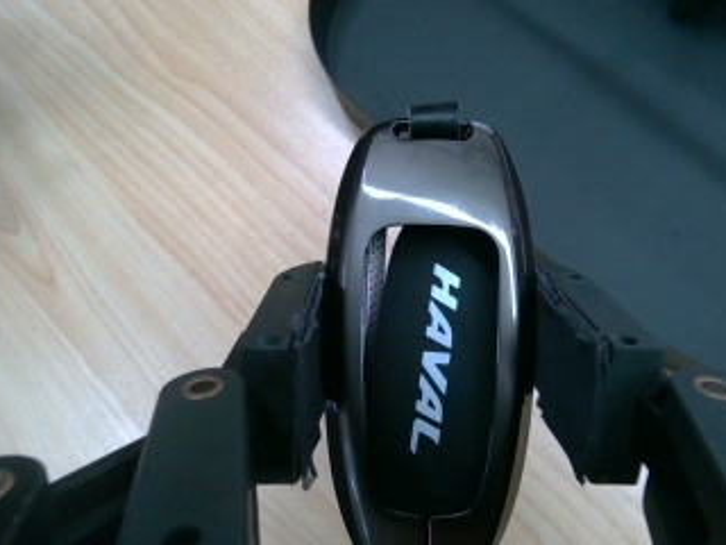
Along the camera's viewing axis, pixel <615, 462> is 6.9 cm out.
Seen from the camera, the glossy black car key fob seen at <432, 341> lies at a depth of 8.3 cm.
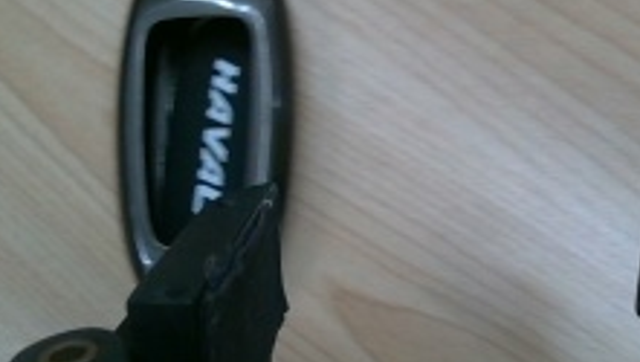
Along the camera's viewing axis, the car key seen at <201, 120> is 15.3 cm out.
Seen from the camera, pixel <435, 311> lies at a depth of 14.6 cm.
